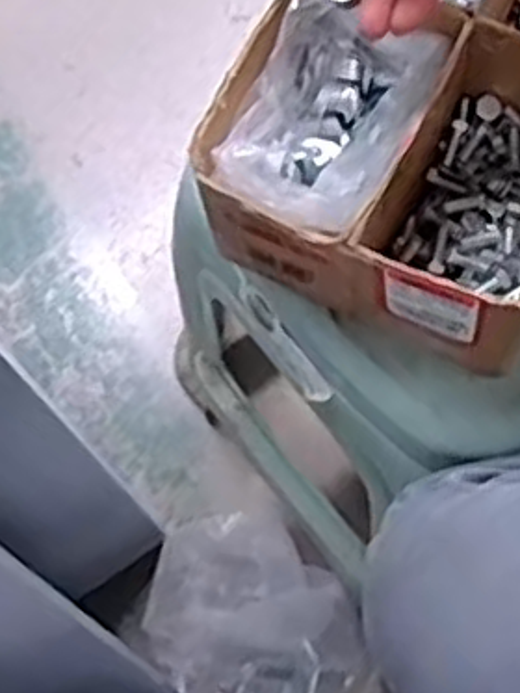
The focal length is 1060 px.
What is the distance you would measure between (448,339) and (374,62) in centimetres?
15.3

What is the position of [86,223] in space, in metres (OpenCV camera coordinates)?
(-0.175, -0.127, 1.105)

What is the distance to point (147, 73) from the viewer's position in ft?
3.751

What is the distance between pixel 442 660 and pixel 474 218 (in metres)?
0.234

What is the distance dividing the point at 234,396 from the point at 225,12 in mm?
493

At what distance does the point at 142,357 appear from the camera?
41.43 inches

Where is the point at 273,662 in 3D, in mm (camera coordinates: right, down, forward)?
(14, 260, 920)

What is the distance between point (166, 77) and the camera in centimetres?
113.9

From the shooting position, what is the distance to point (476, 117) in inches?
21.76

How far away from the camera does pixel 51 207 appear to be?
111.2 cm

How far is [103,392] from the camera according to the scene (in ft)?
3.419

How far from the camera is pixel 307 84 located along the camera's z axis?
0.551 metres

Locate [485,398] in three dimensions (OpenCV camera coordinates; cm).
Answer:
(11.7, 2.7, 54.7)

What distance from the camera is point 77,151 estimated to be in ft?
3.706

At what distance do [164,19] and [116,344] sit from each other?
14.62 inches

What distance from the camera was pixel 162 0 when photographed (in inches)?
45.92
